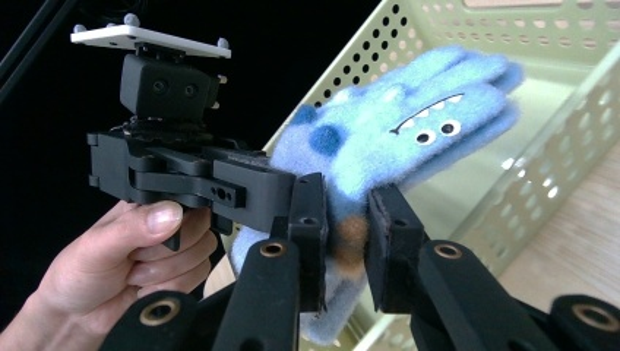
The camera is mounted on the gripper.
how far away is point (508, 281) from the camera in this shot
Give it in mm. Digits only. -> 194
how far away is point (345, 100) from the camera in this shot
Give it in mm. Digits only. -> 135
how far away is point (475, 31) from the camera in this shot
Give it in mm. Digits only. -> 278
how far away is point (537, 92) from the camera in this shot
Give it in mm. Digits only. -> 240
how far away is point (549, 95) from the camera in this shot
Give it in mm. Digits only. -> 233
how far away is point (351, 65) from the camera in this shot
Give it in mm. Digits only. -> 306
